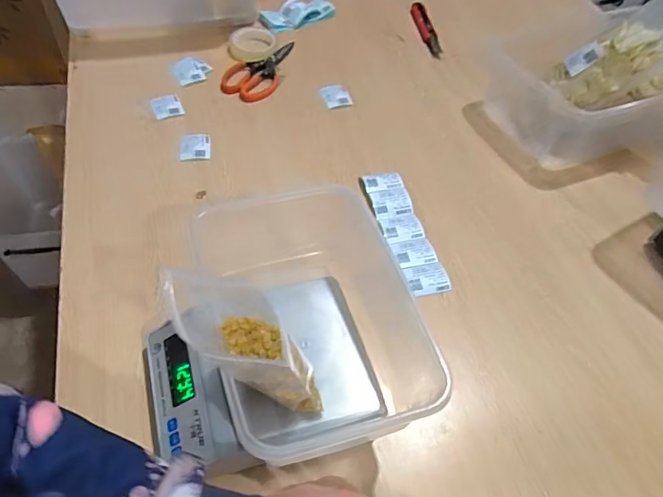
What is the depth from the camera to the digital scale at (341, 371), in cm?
54.3
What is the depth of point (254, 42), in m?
0.952
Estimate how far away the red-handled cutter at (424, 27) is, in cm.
103.2
